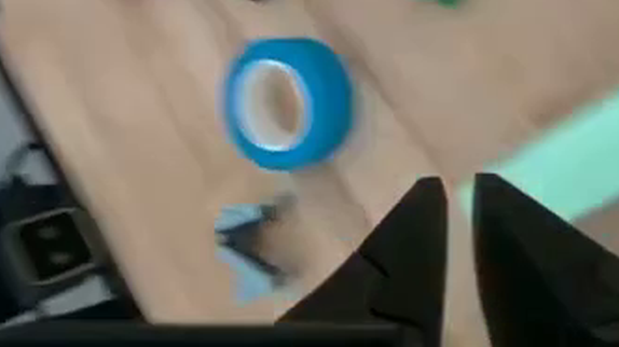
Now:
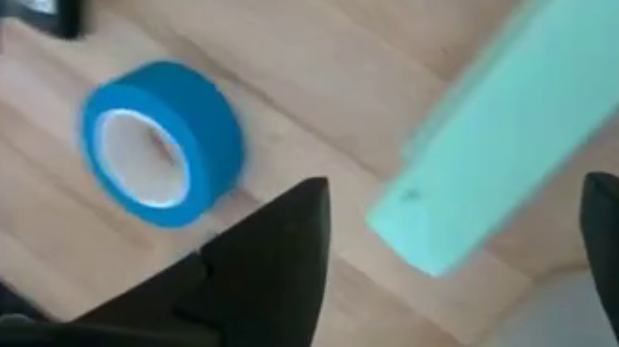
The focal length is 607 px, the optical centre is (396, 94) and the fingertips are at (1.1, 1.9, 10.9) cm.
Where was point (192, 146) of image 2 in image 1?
[322, 110]
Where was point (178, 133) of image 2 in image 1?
[315, 95]
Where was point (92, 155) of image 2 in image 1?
[230, 92]
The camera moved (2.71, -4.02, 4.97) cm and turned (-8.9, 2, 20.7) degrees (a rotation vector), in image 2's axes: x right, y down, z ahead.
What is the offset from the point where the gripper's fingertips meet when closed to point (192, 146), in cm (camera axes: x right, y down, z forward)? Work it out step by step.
Match in image 1: (322, 110)
Lens distortion: small
With the camera's turn undone = (322, 110) rotated by (8.9, -2, -20.7) degrees = (294, 47)
Parallax in x = 294 - 192 = 102 px
Pixels from centre = 294 - 396 = -102 px
Depth = (focal length × move right - pixels from centre × move ahead) / parallax = (607 × 2.71 - (-102) × 4.97) / 102 = (1644.97 - (-506.94)) / 102 = 2151.91 / 102 = 21.1 cm
Right of the camera = (x - centre x) × depth / focal length = (192 - 396) × 21.1 / 607 = -7.1 cm
Down from the camera = (y - centre y) × depth / focal length = (146 - 94) × 21.1 / 607 = 1.8 cm
Offset = (right, down, depth) - fingertips = (-7.1, 1.8, 21.1) - (1.1, 1.9, 10.9) = (-8.2, -0.1, 10.2) cm
Is that point where the fingertips would close? no
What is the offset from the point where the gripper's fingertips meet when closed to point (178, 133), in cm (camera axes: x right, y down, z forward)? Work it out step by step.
Match in image 1: (315, 95)
Lens distortion: small
With the camera's turn undone = (315, 95) rotated by (8.9, -2, -20.7) degrees = (282, 35)
Parallax in x = 282 - 178 = 104 px
Pixels from centre = 282 - 396 = -114 px
Depth = (focal length × move right - pixels from centre × move ahead) / parallax = (607 × 2.71 - (-114) × 4.97) / 104 = (1644.97 - (-566.58)) / 104 = 2211.55 / 104 = 21.3 cm
Right of the camera = (x - centre x) × depth / focal length = (178 - 396) × 21.3 / 607 = -7.6 cm
Down from the camera = (y - centre y) × depth / focal length = (133 - 94) × 21.3 / 607 = 1.4 cm
Offset = (right, down, depth) - fingertips = (-7.6, 1.4, 21.3) - (1.1, 1.9, 10.9) = (-8.7, -0.5, 10.4) cm
Is that point where the fingertips would close? no
